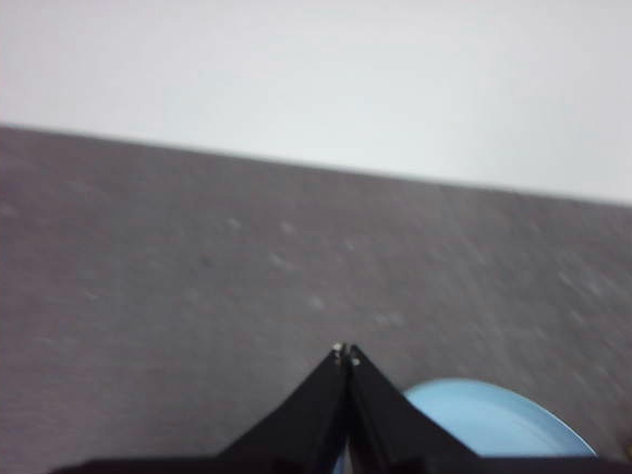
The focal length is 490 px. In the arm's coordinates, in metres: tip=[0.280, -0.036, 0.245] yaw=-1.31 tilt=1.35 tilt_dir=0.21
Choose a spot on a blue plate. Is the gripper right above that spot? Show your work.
Blue plate: pixel (489, 420)
Spot straight below the gripper: below the picture
Offset right in the picture ≈ 0.173 m
Offset up in the picture ≈ 0.187 m
Picture right, in the arm's axes = (cos(yaw), sin(yaw)) = (cos(-1.31), sin(-1.31)) = (0.258, -0.966)
Picture up, in the arm's axes = (-sin(yaw), cos(yaw)) = (0.966, 0.258)
Move = offset right × picture right + offset up × picture up = 0.173 × (0.258, -0.966) + 0.187 × (0.966, 0.258) = (0.225, -0.119) m
Goal = tip + move = (0.280, -0.036) + (0.225, -0.119) = (0.505, -0.155) m
Distance to move = √(0.225² + (-0.119)²) = 0.255 m
Lined up (within 0.02 m)? 0.255 ≥ 0.02, so no
